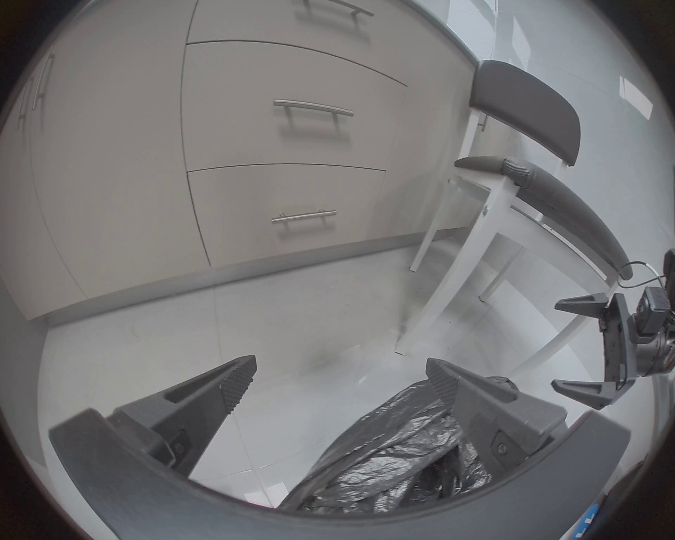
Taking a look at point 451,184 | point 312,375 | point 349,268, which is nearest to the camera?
point 312,375

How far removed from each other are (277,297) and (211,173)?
345 millimetres

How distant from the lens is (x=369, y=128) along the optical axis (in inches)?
13.41

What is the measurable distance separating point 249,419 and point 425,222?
2.716 ft

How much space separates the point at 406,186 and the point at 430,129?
188mm

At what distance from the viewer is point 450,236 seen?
103.3 centimetres

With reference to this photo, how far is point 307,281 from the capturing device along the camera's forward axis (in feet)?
1.846

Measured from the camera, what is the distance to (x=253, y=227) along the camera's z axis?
0.374 m

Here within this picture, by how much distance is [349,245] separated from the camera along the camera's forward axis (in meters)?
0.652

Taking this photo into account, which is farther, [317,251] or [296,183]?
[317,251]

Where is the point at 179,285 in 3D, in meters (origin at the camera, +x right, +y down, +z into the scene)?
(-0.445, 0.042, 0.414)

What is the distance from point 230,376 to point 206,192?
345mm

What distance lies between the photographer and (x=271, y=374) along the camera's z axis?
1.100 feet

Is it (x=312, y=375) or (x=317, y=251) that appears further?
(x=317, y=251)

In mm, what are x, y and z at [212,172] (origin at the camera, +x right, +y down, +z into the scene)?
(-222, -174, 261)

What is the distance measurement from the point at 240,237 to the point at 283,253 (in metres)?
0.119

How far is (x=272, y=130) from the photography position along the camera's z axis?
26.5cm

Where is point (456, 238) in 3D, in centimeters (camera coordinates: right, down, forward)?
(76.1, -20.1, 103.1)

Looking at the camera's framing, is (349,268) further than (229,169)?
Yes

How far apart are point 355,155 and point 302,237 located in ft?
0.775

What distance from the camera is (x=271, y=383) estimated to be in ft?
1.054

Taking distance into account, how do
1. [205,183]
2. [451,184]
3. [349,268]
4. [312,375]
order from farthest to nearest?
[349,268] > [451,184] > [312,375] > [205,183]

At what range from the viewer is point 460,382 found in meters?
0.055
